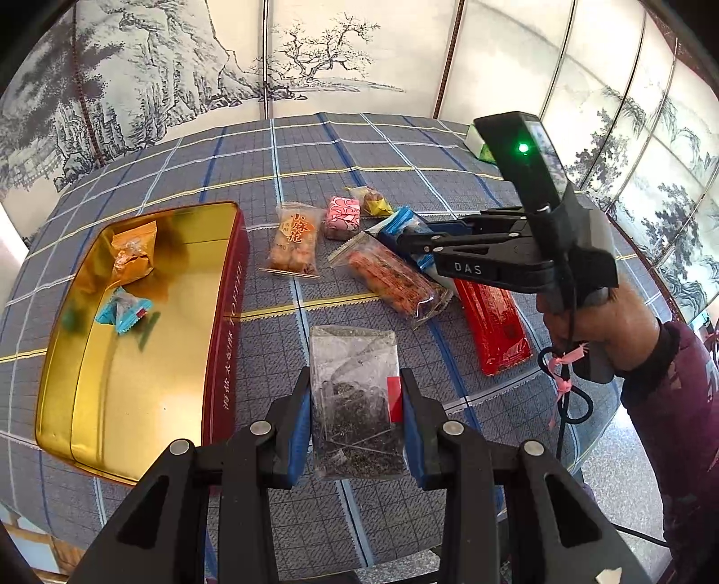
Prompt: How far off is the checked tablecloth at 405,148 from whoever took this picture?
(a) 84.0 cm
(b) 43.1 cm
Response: b

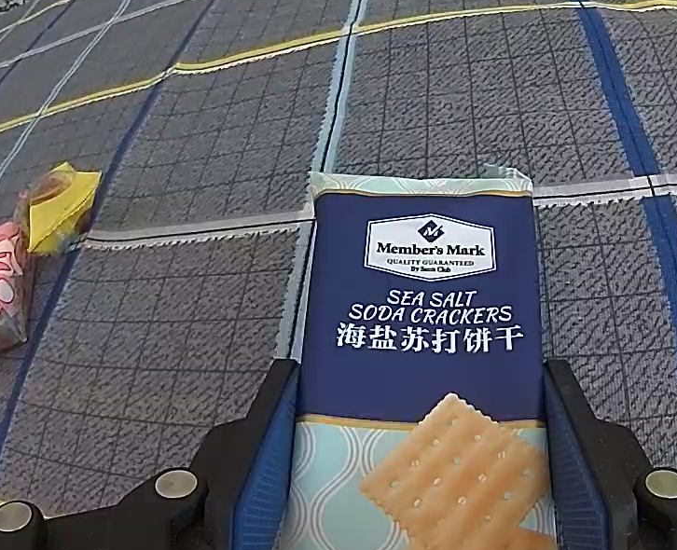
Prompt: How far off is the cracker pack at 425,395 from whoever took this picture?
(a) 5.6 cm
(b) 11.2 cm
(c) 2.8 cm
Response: b

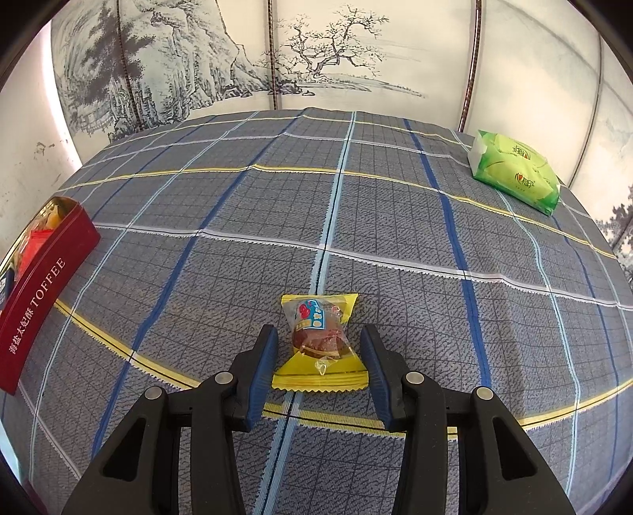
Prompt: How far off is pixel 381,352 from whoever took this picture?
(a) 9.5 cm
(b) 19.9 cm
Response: a

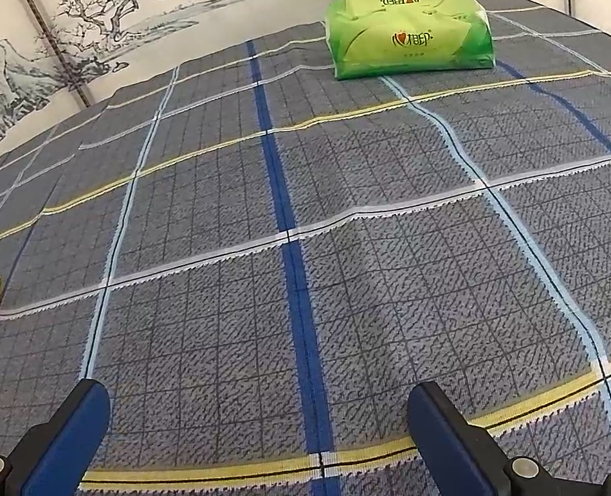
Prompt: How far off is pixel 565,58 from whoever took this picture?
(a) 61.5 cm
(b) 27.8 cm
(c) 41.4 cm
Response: b

